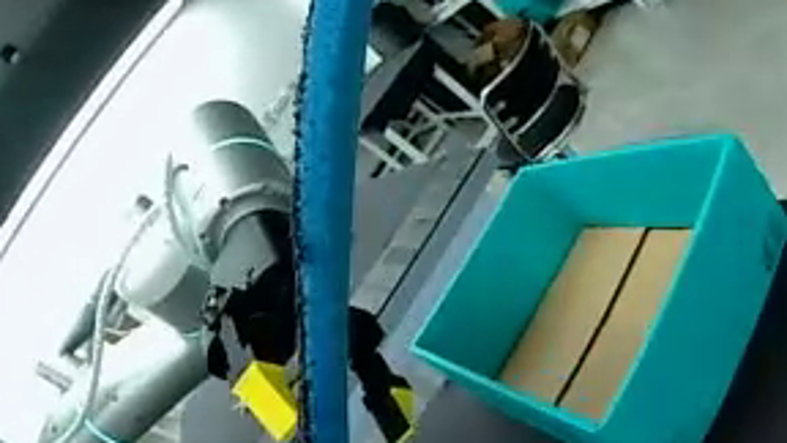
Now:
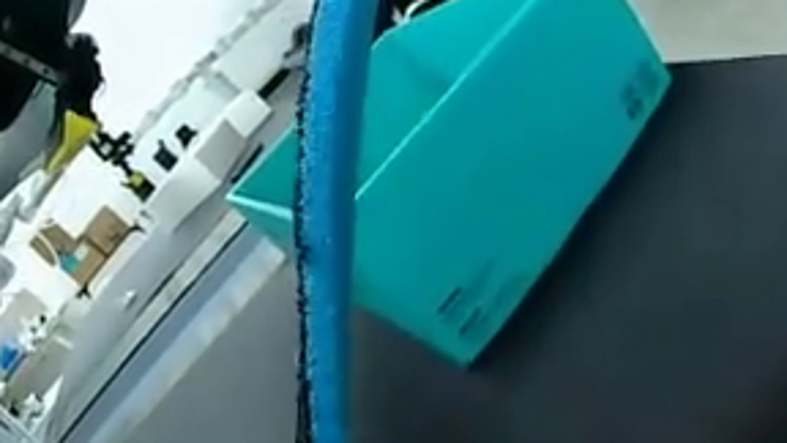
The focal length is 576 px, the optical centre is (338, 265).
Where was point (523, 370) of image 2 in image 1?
out of view
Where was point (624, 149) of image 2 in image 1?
[765, 295]
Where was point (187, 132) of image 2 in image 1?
hidden
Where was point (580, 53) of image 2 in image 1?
[738, 233]
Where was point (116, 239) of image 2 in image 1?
hidden
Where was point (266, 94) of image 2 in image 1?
hidden
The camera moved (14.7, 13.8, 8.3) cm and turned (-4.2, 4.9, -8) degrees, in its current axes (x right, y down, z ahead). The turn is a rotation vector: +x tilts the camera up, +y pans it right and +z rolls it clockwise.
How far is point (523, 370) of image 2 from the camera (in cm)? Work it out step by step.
In image 1: out of view, so can't triangulate
Depth by eye ≈ 33.5 cm
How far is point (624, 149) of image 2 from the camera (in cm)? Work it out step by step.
In image 1: (765, 295)
Lens distortion: too large to triangulate
Depth by eye ≈ 39.5 cm
